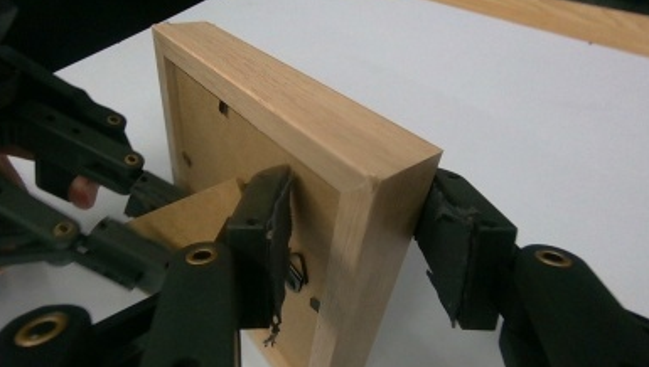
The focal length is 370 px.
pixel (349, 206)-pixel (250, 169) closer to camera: pixel (349, 206)
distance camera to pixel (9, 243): 11.3 cm
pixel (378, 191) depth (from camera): 7.4 cm
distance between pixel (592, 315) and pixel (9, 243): 15.0 cm
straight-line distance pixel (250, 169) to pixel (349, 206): 5.4 cm
